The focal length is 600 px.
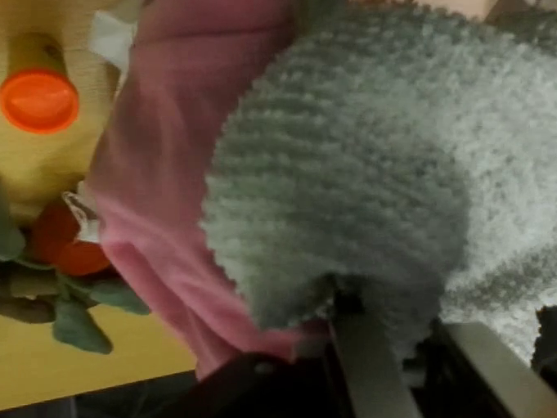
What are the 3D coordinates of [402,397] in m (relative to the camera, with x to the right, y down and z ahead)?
(0.021, 0.032, 0.101)

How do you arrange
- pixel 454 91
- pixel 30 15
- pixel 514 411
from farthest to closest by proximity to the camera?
pixel 30 15
pixel 454 91
pixel 514 411

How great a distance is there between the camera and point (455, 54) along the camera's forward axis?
0.412 feet

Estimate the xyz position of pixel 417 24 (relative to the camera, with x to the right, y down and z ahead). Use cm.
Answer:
(2.8, -3.8, 12.6)

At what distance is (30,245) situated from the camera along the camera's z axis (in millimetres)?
537

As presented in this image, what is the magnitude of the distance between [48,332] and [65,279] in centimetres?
22.1

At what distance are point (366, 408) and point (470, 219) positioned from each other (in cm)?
5.7

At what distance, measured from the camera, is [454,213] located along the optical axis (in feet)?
0.44

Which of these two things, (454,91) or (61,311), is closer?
(454,91)

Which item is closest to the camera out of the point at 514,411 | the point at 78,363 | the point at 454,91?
the point at 514,411

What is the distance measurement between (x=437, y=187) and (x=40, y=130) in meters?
0.35

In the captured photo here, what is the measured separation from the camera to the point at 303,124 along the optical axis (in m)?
0.13

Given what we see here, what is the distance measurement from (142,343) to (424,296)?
715 millimetres

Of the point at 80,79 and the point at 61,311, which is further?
the point at 61,311

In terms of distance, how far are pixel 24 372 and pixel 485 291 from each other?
2.525 ft

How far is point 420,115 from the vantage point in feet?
0.42

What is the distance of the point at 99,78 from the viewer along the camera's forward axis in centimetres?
46.3

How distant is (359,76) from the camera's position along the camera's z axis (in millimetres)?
127

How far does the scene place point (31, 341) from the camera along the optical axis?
728mm

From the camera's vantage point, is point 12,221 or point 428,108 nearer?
point 428,108

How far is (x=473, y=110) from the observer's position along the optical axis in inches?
5.02

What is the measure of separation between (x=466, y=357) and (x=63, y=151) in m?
0.45

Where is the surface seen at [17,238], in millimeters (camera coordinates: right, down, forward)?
(-227, 26, 518)
